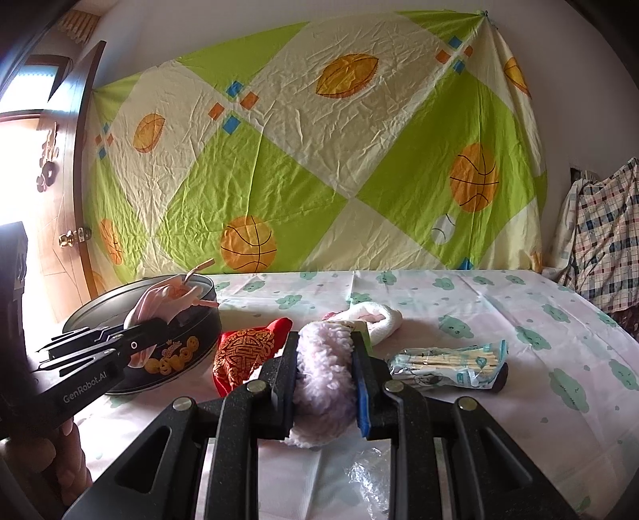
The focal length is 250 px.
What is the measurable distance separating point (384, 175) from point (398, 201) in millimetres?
65

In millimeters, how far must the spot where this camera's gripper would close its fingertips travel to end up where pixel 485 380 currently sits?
123

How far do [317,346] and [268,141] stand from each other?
503mm

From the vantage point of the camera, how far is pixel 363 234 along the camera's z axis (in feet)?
1.763

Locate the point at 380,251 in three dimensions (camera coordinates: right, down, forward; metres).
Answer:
(0.133, -0.054, 0.546)

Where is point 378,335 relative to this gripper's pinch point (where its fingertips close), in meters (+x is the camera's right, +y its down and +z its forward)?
(0.051, 0.019, 0.091)

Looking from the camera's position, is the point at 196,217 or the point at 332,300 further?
the point at 196,217

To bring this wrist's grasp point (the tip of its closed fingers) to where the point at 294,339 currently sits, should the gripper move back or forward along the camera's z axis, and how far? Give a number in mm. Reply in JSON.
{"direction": "back", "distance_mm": 20}

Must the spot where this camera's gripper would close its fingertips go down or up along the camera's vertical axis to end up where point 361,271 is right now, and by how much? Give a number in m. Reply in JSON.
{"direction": "up", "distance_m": 0.046}

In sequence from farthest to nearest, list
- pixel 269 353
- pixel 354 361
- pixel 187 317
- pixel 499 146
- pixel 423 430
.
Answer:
pixel 499 146 → pixel 187 317 → pixel 269 353 → pixel 354 361 → pixel 423 430

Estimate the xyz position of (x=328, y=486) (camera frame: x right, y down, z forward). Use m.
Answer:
(0.004, 0.136, 0.115)

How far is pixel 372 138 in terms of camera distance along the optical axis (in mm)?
448

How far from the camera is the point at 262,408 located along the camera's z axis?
0.229ft

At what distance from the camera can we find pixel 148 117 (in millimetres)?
467

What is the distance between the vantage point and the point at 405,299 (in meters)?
0.391

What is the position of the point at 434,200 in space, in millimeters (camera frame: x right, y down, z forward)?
(248, -166, 485)

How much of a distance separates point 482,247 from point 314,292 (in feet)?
1.330

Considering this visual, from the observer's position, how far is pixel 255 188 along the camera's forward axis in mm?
507

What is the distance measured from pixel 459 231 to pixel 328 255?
312mm

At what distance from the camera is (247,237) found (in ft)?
1.807

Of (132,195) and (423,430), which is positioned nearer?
(423,430)

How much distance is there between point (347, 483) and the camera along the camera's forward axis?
0.116m

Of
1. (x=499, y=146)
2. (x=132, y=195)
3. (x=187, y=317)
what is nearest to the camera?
(x=187, y=317)

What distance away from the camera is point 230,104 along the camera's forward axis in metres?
0.446

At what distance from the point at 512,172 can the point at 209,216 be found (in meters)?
0.736

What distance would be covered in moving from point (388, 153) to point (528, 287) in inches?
16.00

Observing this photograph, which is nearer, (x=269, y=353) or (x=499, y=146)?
(x=269, y=353)
